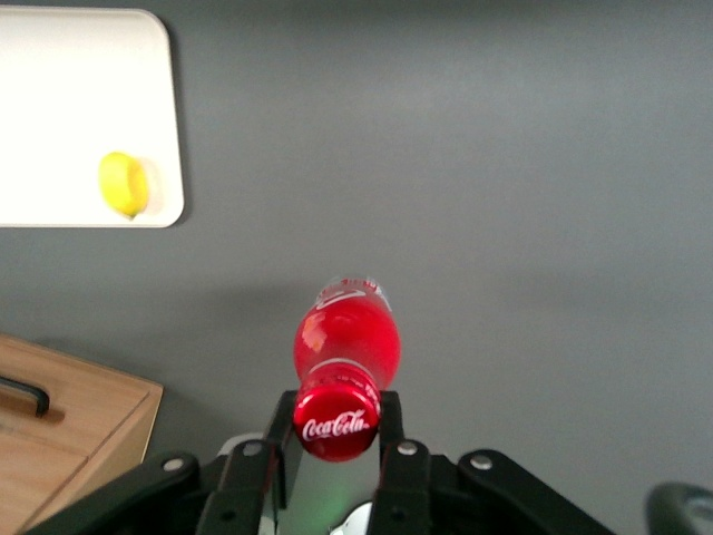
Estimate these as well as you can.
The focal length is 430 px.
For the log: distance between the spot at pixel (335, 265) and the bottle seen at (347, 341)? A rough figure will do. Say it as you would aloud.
Forty-three centimetres.

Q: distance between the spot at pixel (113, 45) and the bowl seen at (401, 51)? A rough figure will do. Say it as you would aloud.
Not in frame.

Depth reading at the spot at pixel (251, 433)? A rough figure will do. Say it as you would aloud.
Sixty-eight centimetres.

